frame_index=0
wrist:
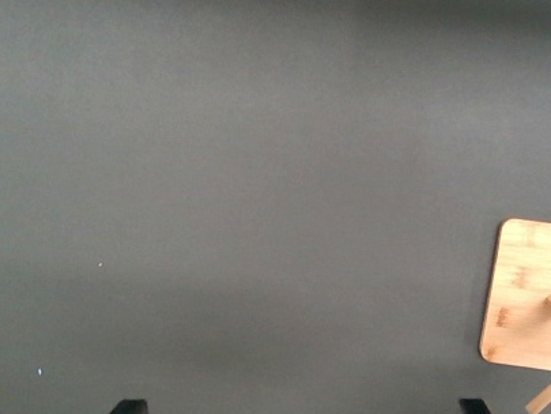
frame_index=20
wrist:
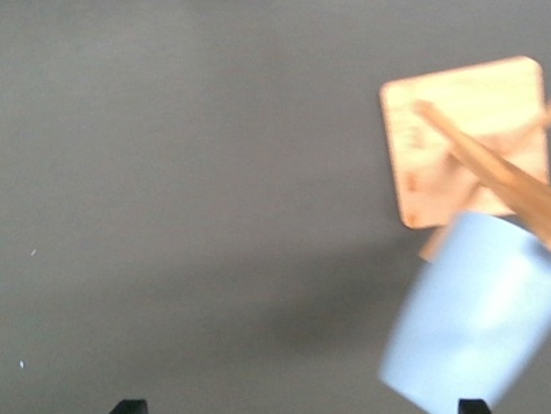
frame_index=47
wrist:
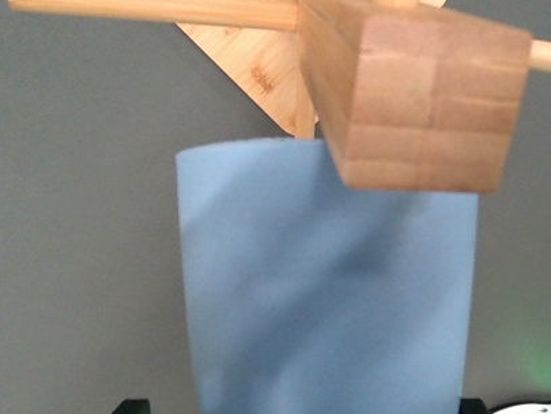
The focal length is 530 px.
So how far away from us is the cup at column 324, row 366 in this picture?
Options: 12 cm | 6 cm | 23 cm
12 cm

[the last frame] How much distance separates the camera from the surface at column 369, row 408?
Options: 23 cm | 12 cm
12 cm

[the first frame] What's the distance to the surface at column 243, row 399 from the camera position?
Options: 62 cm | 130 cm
62 cm

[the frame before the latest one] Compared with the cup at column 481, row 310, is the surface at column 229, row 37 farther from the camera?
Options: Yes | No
Yes

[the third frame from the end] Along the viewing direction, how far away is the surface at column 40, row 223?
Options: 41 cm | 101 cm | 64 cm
64 cm

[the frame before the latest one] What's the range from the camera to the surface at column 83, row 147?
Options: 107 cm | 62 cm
62 cm

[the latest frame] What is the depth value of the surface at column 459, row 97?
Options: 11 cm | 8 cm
8 cm

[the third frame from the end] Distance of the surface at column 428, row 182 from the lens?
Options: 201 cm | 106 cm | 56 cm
56 cm

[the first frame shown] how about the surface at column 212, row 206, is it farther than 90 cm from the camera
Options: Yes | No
No

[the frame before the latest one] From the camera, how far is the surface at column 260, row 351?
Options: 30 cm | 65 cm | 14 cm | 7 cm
65 cm

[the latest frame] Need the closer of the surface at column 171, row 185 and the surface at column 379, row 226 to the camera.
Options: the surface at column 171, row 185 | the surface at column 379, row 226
the surface at column 379, row 226

